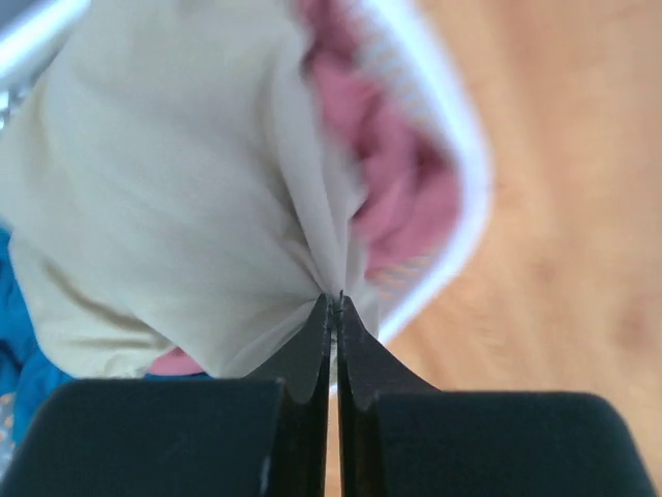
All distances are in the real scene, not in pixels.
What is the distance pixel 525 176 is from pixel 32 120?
401 millimetres

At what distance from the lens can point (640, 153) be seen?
45.5cm

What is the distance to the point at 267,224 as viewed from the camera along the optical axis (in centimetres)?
18.8

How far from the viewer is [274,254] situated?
0.183m

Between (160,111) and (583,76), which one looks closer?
(160,111)

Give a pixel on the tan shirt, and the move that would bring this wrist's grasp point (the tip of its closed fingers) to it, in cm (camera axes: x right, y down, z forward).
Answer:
(177, 207), offset (-7.8, -4.2, 4.8)

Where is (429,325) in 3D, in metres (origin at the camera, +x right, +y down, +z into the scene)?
(0.092, 0.074, 0.405)

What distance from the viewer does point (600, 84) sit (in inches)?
16.43

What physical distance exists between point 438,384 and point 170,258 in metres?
0.322

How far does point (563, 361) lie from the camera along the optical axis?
486 mm

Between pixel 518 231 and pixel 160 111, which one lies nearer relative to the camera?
pixel 160 111

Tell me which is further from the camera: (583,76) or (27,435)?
(583,76)

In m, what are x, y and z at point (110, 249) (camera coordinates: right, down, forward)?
(-0.116, -0.001, 0.203)

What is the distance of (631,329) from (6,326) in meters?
0.652

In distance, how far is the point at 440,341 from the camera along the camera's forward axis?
1.354ft

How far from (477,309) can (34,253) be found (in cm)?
37.9

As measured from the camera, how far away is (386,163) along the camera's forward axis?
26.6 centimetres

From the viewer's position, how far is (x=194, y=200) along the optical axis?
0.644ft
